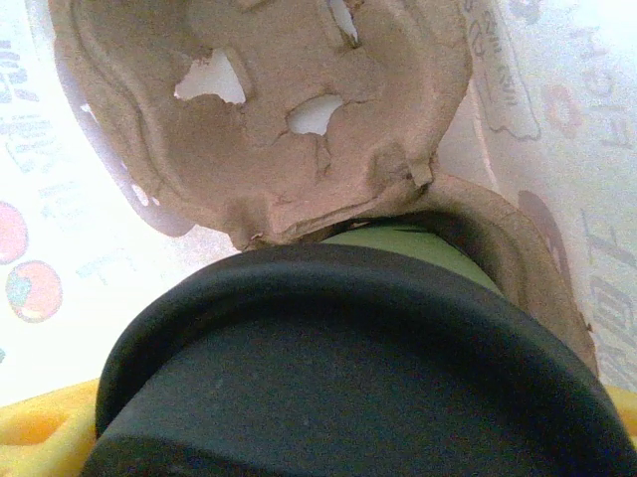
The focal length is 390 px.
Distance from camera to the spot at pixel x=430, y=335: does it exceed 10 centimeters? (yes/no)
No
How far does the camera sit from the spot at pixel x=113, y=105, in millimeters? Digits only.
109
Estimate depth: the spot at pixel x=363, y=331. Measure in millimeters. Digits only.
52
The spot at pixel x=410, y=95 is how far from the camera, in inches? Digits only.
4.1
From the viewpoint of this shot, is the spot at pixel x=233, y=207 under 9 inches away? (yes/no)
Yes
